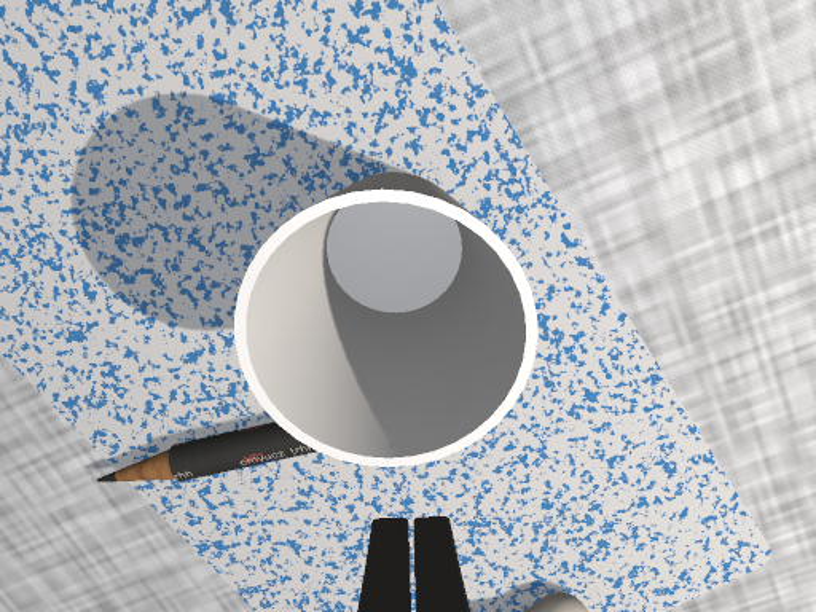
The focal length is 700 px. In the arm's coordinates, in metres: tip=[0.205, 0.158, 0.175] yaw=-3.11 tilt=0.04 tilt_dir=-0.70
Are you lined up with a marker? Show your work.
Marker: at (215, 455)
Where the gripper would land: (414, 247)
Gap right in the image ≈ -0.080 m
Gap up in the image ≈ -0.081 m
Image right, in the arm's axes = (cos(yaw), sin(yaw)) = (cos(-3.11), sin(-3.11)) = (-1.000, -0.032)
Image up, in the arm's axes = (-sin(yaw), cos(yaw)) = (0.032, -1.000)
Move = gap right * image right + gap up * image up = -0.080 * (-1.000, -0.032) + (-0.081) * (0.032, -1.000) = (0.077, 0.084) m
Goal = tip + move = (0.205, 0.158) + (0.077, 0.084) = (0.282, 0.242) m
Distance to move = sqrt(0.077^2 + 0.084^2) = 0.114 m
Lined up (within 0.02 m)? 0.114 >= 0.02, so no
